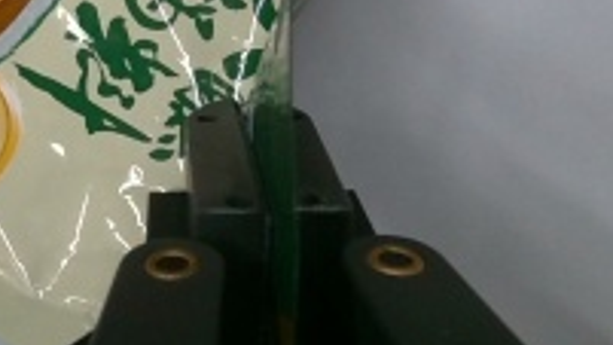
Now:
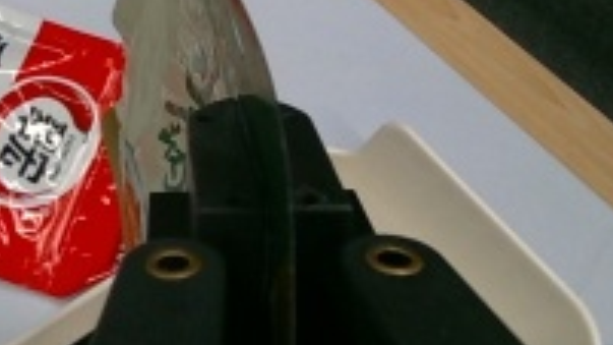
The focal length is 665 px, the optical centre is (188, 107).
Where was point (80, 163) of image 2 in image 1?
out of view
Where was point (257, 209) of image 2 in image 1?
on the gripper
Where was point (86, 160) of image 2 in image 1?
out of view
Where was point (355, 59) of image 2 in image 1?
out of view
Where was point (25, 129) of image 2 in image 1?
out of view
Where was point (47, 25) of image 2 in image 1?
out of view
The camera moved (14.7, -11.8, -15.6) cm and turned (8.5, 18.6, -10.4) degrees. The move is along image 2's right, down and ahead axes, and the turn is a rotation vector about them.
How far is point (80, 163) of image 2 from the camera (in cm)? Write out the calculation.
Same point in image 1: out of view, so can't triangulate
Estimated depth ≈ 36.1 cm
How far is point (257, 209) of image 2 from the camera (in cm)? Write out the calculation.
Same point in image 1: it moves with the camera, so can't triangulate
Estimated depth ≈ 8.0 cm
